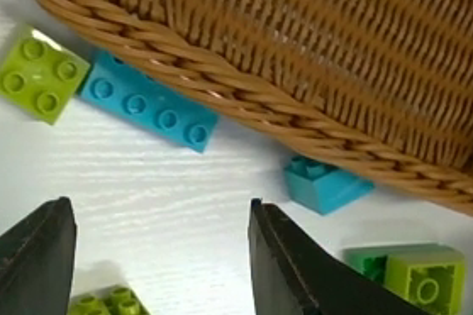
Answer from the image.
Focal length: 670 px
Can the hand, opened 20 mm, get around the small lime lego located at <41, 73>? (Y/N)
N
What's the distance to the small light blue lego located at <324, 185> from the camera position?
roughly 0.317 m
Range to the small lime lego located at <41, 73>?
roughly 0.277 m
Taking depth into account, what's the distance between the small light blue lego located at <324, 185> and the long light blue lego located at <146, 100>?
roughly 0.096 m
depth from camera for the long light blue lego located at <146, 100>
roughly 0.288 m
